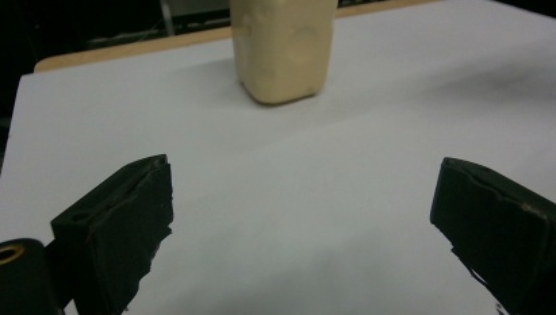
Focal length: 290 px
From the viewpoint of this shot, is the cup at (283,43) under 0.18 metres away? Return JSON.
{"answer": false}
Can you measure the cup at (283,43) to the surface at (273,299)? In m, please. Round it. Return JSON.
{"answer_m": 0.20}
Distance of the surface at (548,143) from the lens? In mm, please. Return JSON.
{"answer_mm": 271}
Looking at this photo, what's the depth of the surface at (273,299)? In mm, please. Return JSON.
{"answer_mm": 166}
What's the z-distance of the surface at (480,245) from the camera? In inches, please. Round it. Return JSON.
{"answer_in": 3}
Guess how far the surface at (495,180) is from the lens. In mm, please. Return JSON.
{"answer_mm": 75}
